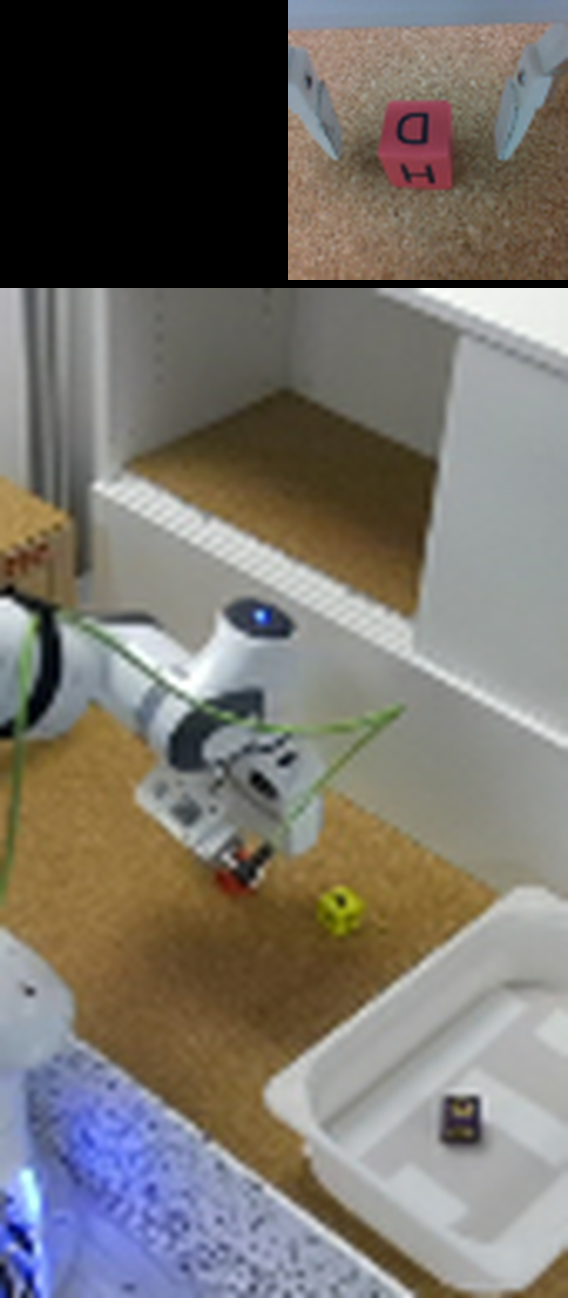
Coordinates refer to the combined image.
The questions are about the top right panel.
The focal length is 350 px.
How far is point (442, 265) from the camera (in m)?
0.17
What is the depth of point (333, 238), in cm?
18.4
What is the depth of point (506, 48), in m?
0.25
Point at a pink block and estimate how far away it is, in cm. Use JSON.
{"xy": [416, 148], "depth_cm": 16.7}
